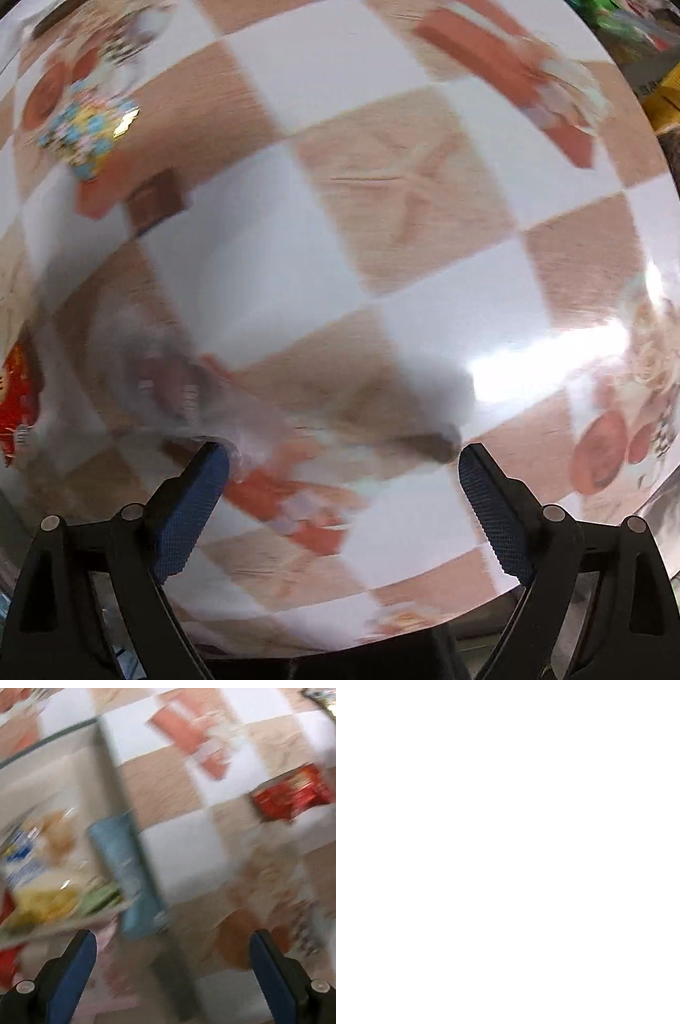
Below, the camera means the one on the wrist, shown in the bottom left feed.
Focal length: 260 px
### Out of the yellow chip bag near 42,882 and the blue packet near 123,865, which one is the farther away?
the blue packet

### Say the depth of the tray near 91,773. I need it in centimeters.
21.4 centimeters

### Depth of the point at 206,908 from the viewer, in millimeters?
197 millimeters

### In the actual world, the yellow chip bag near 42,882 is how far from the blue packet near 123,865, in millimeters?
60 millimeters

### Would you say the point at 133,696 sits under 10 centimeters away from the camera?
nope

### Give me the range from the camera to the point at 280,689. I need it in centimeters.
21.3 centimeters

